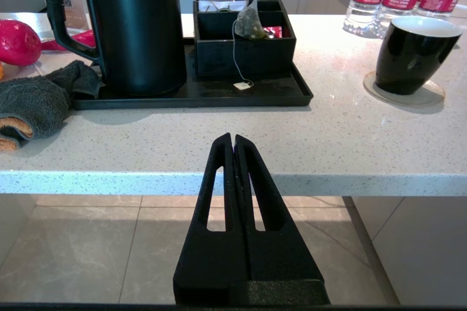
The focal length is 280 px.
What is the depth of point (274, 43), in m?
0.454
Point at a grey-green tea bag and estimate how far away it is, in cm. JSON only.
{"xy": [250, 23], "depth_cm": 43.4}
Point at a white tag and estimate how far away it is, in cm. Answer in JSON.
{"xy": [241, 85], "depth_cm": 46.0}
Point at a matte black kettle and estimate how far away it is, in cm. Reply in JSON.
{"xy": [139, 45], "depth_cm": 38.5}
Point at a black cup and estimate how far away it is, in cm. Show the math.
Position in the image: (414, 54)
Edge pixels: (397, 93), (430, 17)
Apparent size = √((430 - 397)² + (93 - 17)²) = 83 px
Real size ≈ 12.3 cm
Depth = focal length × real size / apparent size = 280 × 12.3 / 83 = 41.5 cm
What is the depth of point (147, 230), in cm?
123.9
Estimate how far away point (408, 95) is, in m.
0.441
